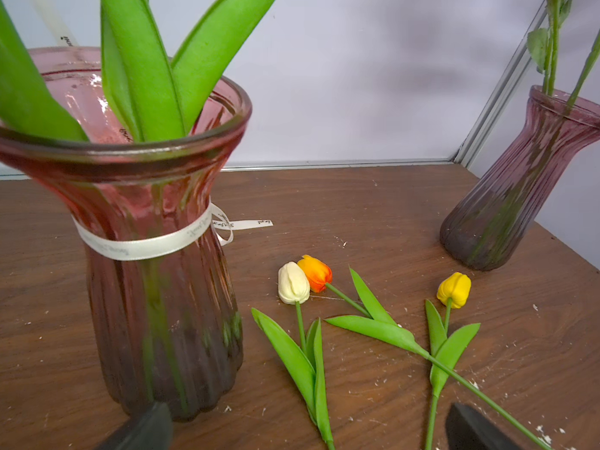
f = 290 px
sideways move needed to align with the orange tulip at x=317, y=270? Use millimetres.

15 millimeters right

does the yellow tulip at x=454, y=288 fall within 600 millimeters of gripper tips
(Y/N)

Y

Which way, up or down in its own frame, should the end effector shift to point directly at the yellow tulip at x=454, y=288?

down

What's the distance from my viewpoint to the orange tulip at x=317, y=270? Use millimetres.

~333 millimeters

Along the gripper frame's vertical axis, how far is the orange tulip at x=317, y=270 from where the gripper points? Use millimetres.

88 millimeters down

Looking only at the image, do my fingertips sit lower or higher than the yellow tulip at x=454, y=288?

lower

